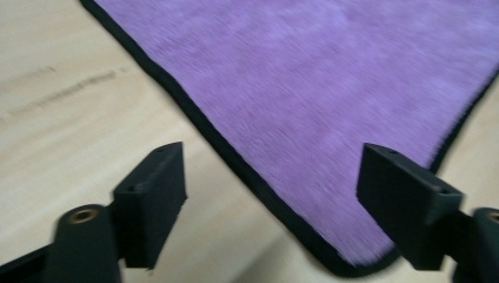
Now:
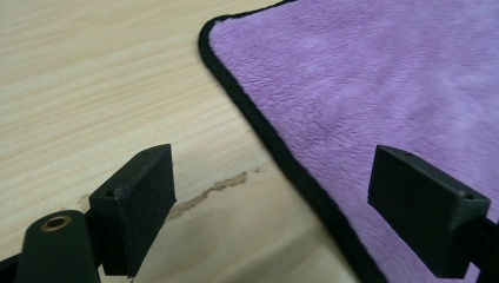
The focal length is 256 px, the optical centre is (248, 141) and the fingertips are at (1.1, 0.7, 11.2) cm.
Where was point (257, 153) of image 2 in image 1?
[121, 58]
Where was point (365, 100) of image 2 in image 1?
[208, 24]
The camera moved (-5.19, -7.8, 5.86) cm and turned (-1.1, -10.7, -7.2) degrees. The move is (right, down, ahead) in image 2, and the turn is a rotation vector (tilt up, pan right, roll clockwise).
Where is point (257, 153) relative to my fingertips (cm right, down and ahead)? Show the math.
Same point in image 1: (121, 58)
Lens distortion: small
Without the rotation = (121, 58) rotated by (1.1, 10.7, 7.2) degrees = (186, 47)
Parallax in y = 47 - 153 = -106 px
Pixels from centre = 47 - 141 = -94 px
Depth = (focal length · move down - pixels from centre · move ahead) / parallax = (256 · (-7.8) - (-94) · 5.86) / (-106) = (-1996.8 - (-550.84)) / (-106) = -1445.96 / (-106) = 13.6 cm
Right of the camera = (x - centre x) · depth / focal length = (257 - 248) · 13.6 / 256 = 0.5 cm
Down from the camera = (y - centre y) · depth / focal length = (153 - 141) · 13.6 / 256 = 0.6 cm
Offset = (right, down, depth) - fingertips = (0.5, 0.6, 13.6) - (1.1, 0.7, 11.2) = (-0.6, -0.1, 2.4) cm
Is that point where the fingertips would close? no
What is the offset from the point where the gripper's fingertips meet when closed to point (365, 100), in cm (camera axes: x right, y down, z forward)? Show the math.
Same point in image 1: (208, 24)
Lens distortion: small
Without the rotation = (208, 24) rotated by (1.1, 10.7, 7.2) degrees = (271, 18)
Parallax in x = 271 - 365 = -94 px
Pixels from centre = 271 - 248 = 23 px
Depth = (focal length · move right - pixels from centre · move ahead) / parallax = (256 · (-5.19) - 23 · 5.86) / (-94) = (-1328.64 - 134.78) / (-94) = -1463.42 / (-94) = 15.6 cm
Right of the camera = (x - centre x) · depth / focal length = (365 - 248) · 15.6 / 256 = 7.1 cm
Down from the camera = (y - centre y) · depth / focal length = (100 - 141) · 15.6 / 256 = -2.5 cm
Offset = (right, down, depth) - fingertips = (7.1, -2.5, 15.6) - (1.1, 0.7, 11.2) = (6.0, -3.2, 4.4) cm
Is that point where the fingertips would close? no
